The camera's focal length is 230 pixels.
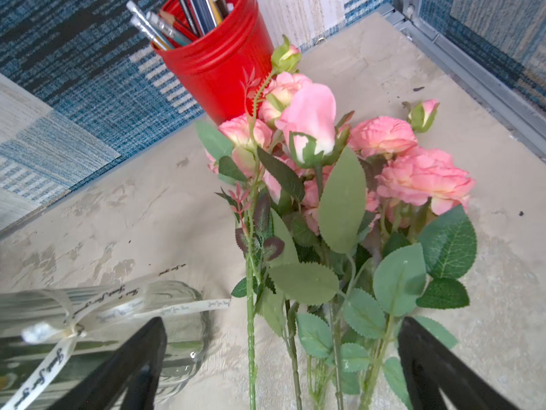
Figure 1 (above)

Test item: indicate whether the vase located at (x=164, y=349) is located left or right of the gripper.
left
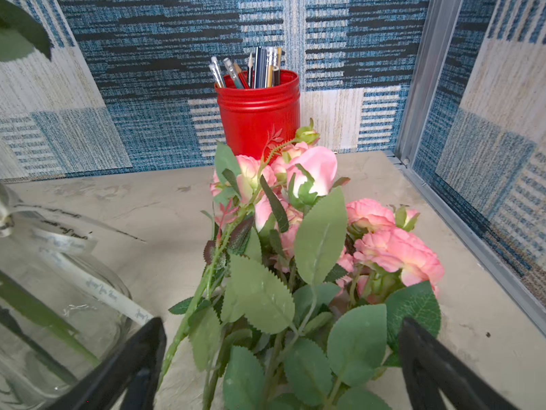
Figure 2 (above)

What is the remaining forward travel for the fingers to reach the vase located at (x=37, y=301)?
4.7 centimetres
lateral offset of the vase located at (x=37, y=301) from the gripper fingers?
left by 17.3 centimetres
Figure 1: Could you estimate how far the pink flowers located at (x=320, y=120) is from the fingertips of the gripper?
14.5 centimetres
